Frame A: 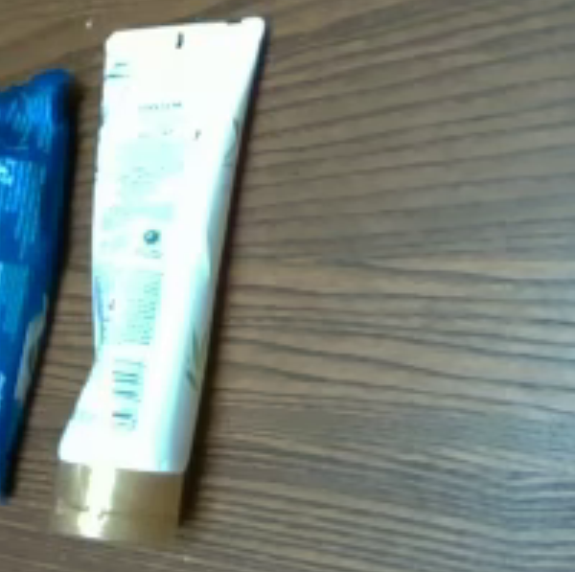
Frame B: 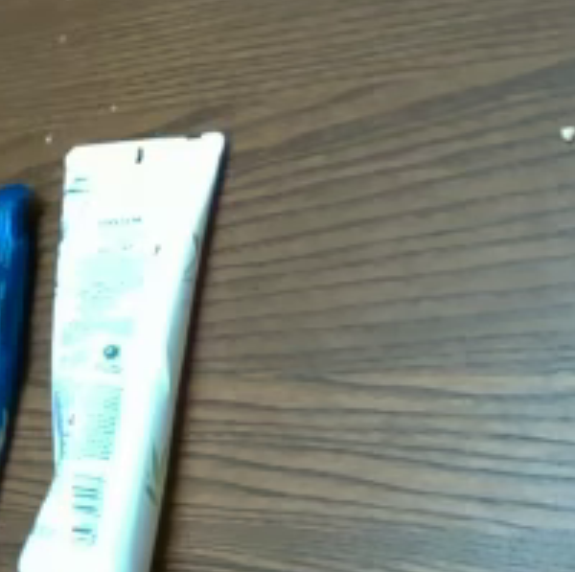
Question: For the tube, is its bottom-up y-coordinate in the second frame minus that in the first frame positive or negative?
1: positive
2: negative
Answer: 2

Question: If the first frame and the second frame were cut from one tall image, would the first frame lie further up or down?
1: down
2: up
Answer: 1

